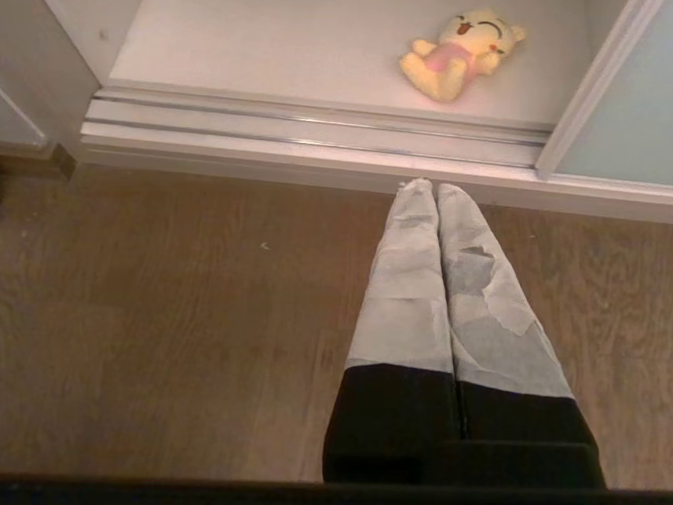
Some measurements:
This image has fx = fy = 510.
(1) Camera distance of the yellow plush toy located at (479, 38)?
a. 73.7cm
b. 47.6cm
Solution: a
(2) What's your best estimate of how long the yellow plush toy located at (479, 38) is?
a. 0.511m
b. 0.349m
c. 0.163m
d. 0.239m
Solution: c
